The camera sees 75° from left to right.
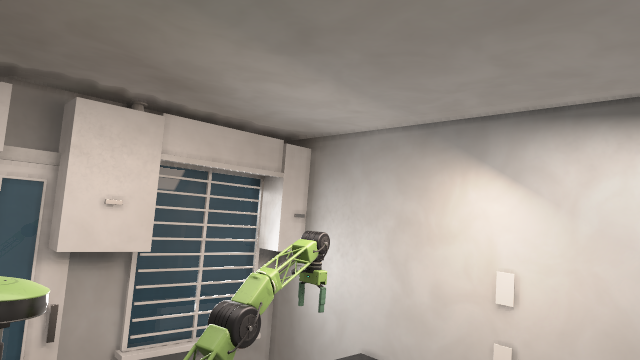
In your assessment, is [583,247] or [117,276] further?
[117,276]

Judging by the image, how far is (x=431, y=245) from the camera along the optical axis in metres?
2.702

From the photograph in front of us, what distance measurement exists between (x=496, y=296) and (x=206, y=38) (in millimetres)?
2023

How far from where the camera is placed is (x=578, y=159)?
214.1 cm

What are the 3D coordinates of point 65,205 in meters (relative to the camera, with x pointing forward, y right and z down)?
(2.381, -1.458, 0.146)

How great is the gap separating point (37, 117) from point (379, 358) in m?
2.741

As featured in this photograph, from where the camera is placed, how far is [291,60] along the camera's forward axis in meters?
1.863

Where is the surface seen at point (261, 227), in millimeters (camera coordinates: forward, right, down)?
(3614, -509, 413)

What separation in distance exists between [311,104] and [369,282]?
136.6 cm

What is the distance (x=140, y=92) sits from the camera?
2605mm

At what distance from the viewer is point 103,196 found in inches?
99.14

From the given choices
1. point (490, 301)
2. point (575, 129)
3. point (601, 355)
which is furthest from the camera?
point (490, 301)

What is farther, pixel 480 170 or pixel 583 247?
pixel 480 170

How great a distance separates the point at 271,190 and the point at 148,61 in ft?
5.697

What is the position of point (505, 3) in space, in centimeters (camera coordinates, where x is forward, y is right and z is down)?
(125.9, 56.2, -53.5)

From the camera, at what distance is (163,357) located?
10.240 feet

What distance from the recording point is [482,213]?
2478mm

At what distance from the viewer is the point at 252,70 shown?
2036mm

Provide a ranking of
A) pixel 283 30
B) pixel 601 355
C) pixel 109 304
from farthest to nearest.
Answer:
1. pixel 109 304
2. pixel 601 355
3. pixel 283 30

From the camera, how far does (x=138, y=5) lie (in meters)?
1.453

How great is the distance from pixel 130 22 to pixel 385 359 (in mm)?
2525

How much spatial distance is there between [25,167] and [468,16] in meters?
2.507

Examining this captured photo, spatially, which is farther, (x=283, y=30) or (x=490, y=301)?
(x=490, y=301)
